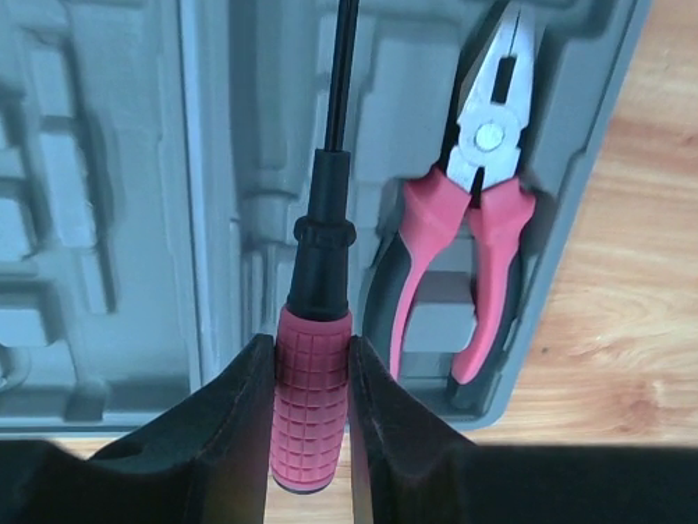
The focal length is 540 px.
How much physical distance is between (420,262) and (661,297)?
13.1 cm

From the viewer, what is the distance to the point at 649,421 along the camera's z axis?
29.5cm

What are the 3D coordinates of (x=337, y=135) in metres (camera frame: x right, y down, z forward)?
(-0.003, -0.030, 0.132)

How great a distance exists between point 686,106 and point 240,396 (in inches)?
7.64

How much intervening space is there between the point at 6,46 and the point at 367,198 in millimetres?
119

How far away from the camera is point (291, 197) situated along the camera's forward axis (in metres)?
0.188

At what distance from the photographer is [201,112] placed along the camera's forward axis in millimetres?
158

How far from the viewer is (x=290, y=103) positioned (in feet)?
0.566

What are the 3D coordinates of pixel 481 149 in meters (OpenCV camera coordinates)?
(0.043, -0.036, 0.177)

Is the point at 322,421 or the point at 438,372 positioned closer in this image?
the point at 322,421

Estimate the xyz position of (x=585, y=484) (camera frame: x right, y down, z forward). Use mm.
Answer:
(14, 13, 32)

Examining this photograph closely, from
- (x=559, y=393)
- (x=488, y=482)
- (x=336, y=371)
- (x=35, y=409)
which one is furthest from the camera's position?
(x=559, y=393)

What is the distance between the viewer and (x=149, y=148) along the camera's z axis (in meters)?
0.178

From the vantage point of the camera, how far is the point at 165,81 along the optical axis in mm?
161

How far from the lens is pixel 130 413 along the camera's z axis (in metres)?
0.223

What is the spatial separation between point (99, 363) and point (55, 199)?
0.262 feet

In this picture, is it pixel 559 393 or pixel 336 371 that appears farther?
pixel 559 393

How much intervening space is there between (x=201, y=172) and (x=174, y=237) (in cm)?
2.7

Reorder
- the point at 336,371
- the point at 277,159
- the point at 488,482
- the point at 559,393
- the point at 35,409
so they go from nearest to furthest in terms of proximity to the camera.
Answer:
the point at 488,482 → the point at 336,371 → the point at 277,159 → the point at 35,409 → the point at 559,393

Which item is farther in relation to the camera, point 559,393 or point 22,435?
point 559,393

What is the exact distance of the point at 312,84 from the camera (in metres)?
0.168

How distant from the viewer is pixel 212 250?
0.182 meters

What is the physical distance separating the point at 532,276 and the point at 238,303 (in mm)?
110
